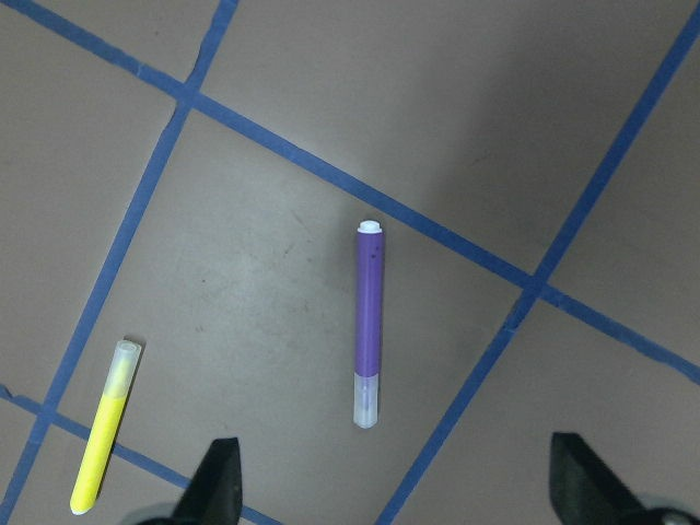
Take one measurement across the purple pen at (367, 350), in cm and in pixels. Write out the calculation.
Actual span ≈ 13.7 cm
Edge pixels: (365, 428), (371, 221)
Span in the image = √((371 - 365)² + (428 - 221)²) = 207 px
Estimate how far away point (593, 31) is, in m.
0.288
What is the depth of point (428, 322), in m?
0.328
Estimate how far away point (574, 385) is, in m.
0.333
